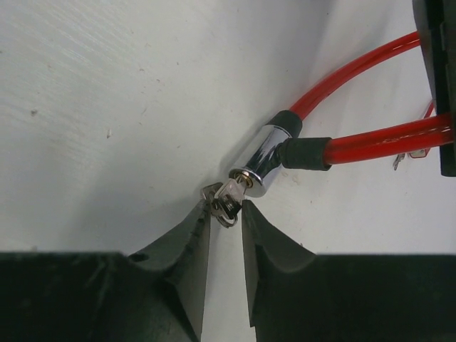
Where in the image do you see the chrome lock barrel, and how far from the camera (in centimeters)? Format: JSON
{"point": [262, 165], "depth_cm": 15}

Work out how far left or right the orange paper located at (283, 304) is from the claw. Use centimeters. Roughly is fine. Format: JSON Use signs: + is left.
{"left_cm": null}

